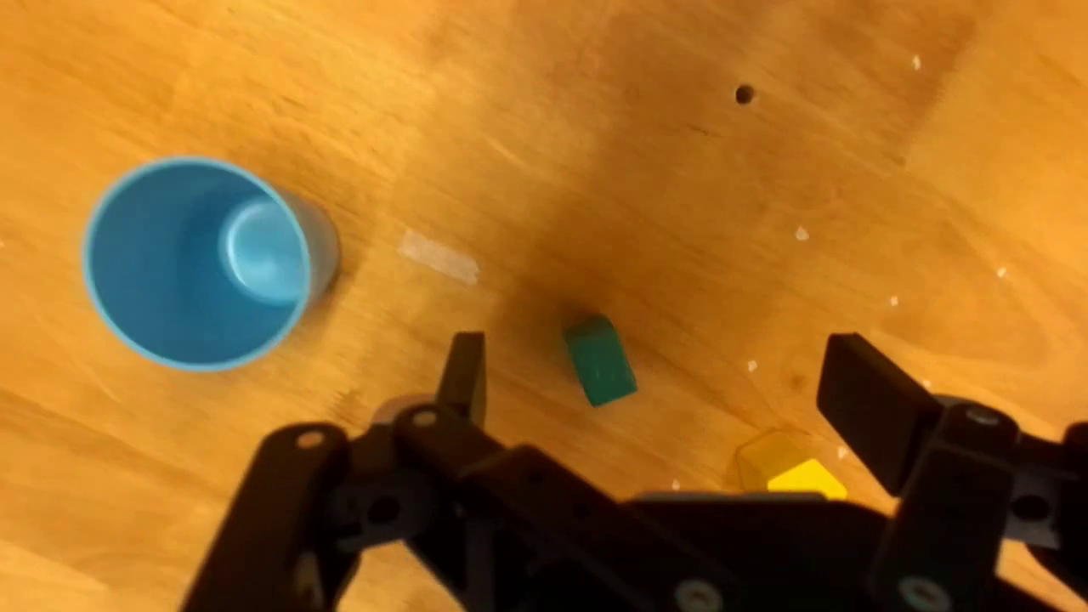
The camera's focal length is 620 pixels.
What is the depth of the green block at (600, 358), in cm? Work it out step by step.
Real span ≈ 2.4 cm
Edges: (573, 369), (624, 349)
Apparent span = √((624 − 573)² + (369 − 349)²) = 55 px
Depth = focal length × real span ÷ apparent span = 620 × 2.4 ÷ 55 = 27.1 cm
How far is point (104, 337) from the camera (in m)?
0.291
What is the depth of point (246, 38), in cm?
27.8
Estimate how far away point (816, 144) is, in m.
0.305
